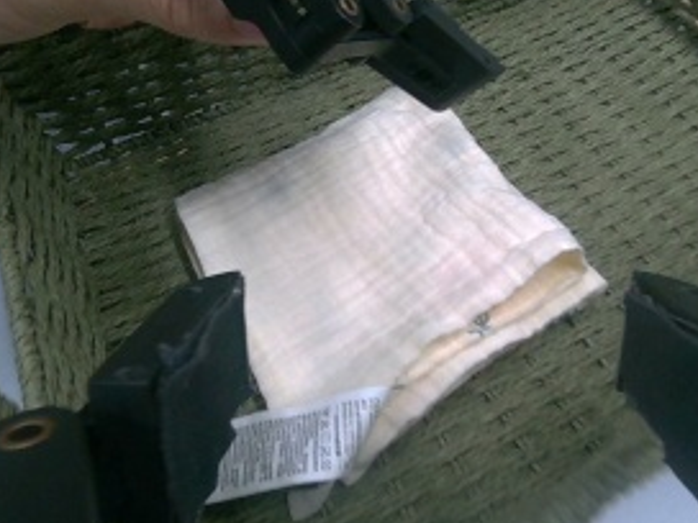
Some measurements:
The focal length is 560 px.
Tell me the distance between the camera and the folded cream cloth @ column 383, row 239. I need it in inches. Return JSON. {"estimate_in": 9.5}
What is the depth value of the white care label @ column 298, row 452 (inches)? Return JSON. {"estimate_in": 8.1}
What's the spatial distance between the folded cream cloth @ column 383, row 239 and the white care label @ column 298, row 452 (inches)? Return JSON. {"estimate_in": 3.7}
